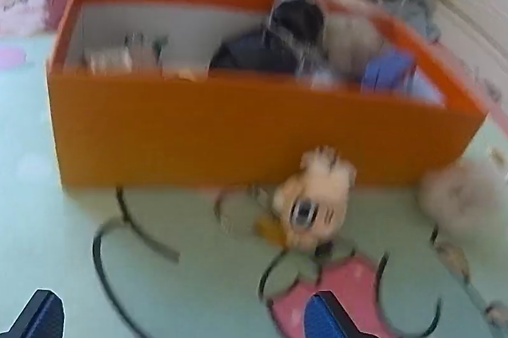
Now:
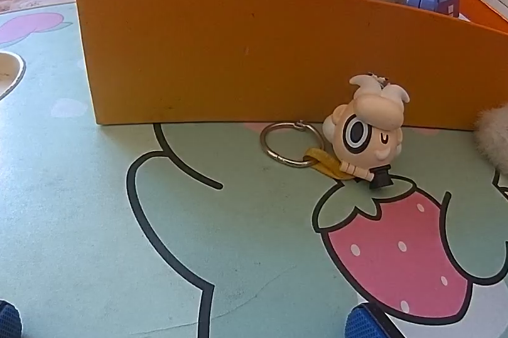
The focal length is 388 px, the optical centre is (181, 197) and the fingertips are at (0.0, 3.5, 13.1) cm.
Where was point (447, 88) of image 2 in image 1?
[394, 155]
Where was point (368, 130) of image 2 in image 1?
[314, 210]
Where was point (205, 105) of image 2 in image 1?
[164, 175]
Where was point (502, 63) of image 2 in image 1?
[449, 133]
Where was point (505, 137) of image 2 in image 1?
[445, 200]
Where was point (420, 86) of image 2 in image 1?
[368, 154]
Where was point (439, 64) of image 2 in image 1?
[387, 138]
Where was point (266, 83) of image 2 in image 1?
[222, 158]
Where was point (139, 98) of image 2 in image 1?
[104, 169]
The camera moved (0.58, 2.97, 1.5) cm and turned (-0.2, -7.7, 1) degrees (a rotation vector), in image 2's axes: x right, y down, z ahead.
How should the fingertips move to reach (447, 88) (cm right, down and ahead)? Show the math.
In image 1: (394, 155)
Lens distortion: too large to triangulate
Depth ≈ 15.7 cm
Right of the camera ≈ 13.5 cm
Down from the camera ≈ -5.6 cm
Offset = (right, down, depth) - fingertips = (13.5, -5.6, 15.7) - (0.0, 3.5, 13.1) = (13.5, -9.1, 2.6) cm
Would closing now pinch that exact spot? no
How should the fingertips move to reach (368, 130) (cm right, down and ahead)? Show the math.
In image 1: (314, 210)
Lens distortion: too large to triangulate
Depth ≈ 13.5 cm
Right of the camera ≈ 7.2 cm
Down from the camera ≈ -2.6 cm
Offset = (right, down, depth) - fingertips = (7.2, -2.6, 13.5) - (0.0, 3.5, 13.1) = (7.2, -6.1, 0.4) cm
Would closing now pinch that exact spot? no
